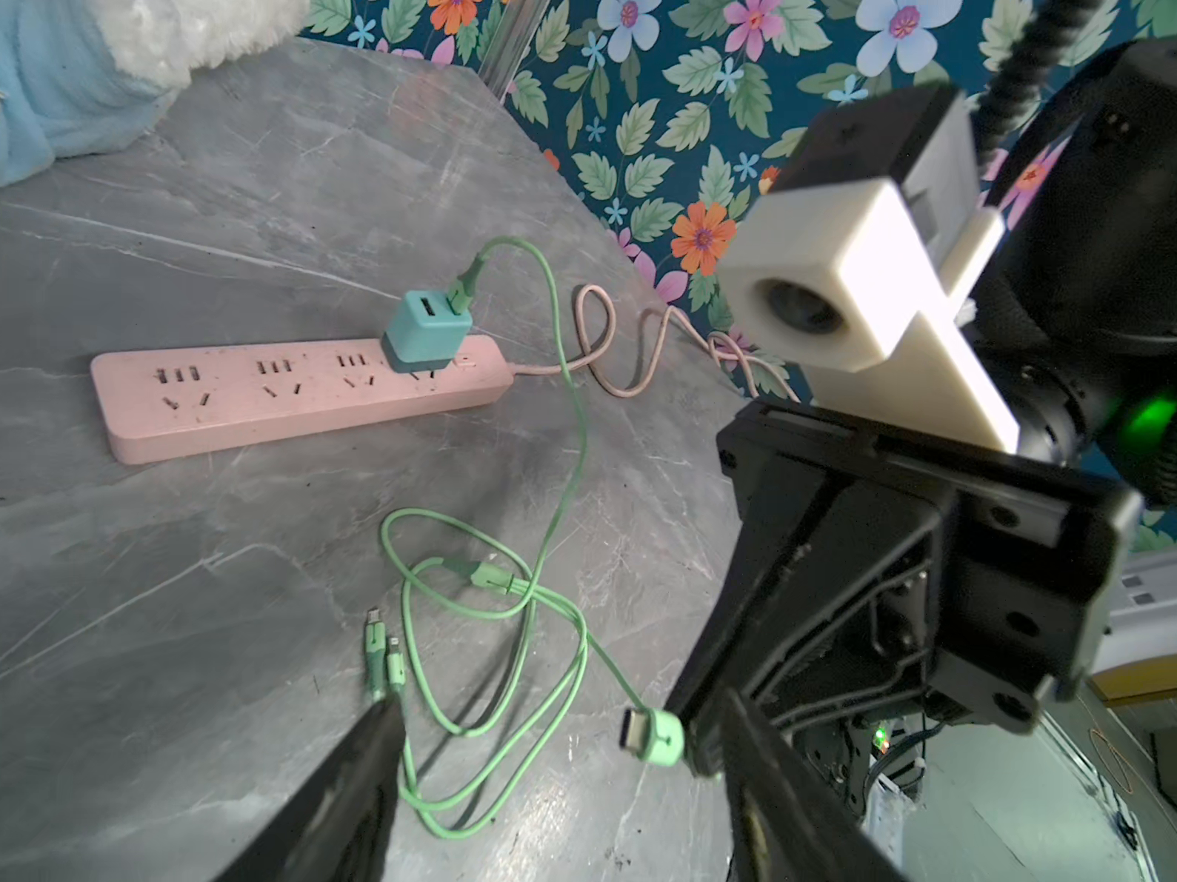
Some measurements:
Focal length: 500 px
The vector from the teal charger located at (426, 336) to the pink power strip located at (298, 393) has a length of 0.075 meters.
